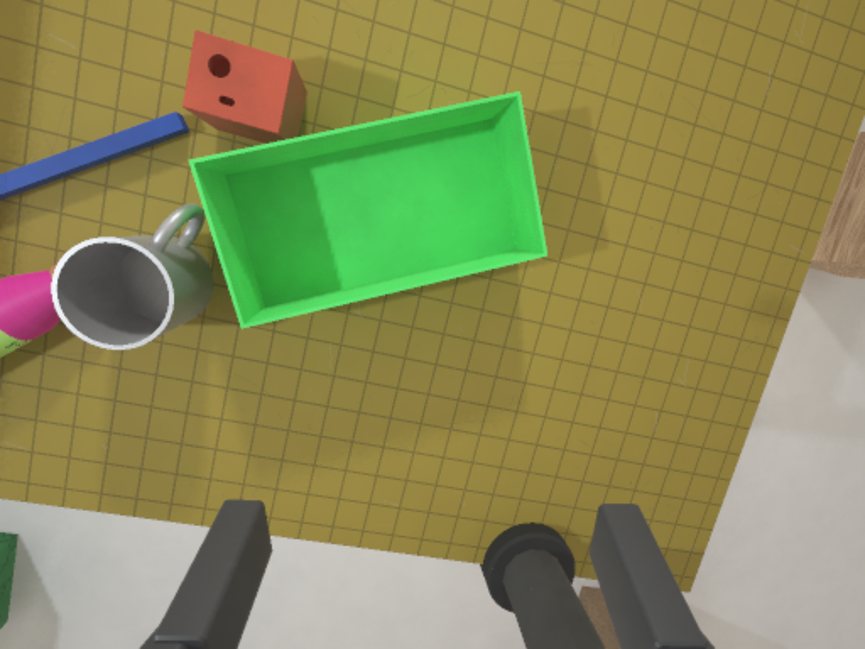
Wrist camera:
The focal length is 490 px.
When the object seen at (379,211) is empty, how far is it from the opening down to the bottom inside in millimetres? 73 millimetres
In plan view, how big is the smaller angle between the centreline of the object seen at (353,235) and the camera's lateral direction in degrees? 13 degrees
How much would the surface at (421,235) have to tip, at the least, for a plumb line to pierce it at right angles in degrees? 0 degrees
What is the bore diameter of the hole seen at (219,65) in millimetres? 14 millimetres
